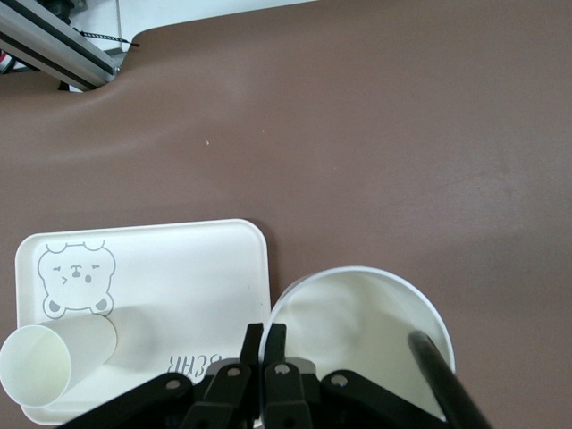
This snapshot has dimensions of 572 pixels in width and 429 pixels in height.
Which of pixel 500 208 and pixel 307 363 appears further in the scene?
pixel 500 208

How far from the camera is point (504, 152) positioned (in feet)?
1.123

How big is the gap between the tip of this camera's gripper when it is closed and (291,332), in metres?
0.032

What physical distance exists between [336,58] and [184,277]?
0.963ft

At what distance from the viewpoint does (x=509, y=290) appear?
337 millimetres

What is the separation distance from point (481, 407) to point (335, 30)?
41.7 cm

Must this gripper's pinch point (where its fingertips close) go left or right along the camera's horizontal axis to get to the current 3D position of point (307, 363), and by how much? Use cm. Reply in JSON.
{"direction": "right", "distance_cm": 1.8}

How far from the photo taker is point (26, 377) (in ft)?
1.131

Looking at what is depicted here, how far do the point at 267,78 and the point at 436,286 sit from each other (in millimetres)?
286

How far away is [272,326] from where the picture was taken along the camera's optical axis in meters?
0.154

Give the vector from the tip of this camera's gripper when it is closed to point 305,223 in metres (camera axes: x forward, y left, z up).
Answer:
(0.208, -0.029, 0.051)

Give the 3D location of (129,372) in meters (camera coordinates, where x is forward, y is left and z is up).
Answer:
(0.395, 0.183, -0.180)

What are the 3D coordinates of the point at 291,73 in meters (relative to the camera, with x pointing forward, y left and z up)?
(0.380, -0.004, 0.157)

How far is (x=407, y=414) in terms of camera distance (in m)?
0.093

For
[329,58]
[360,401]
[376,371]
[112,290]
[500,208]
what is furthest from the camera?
[112,290]

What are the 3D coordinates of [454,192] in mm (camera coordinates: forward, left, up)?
(349, -168, 24)

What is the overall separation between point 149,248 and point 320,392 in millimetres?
334

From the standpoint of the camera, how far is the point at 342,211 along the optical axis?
1.202 feet

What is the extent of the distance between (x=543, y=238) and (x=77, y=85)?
1.726 feet

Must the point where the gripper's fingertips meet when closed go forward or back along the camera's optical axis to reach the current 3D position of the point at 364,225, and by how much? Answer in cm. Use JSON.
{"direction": "forward", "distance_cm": 19.8}

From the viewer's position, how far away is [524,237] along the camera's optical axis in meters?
0.337

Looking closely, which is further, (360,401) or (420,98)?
(420,98)

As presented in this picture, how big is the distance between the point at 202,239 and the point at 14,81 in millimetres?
322

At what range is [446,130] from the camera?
1.155ft

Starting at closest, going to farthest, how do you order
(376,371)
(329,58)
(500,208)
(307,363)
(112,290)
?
(307,363) < (376,371) < (500,208) < (329,58) < (112,290)

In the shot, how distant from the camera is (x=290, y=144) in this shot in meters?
0.377

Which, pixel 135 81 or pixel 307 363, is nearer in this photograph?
pixel 307 363
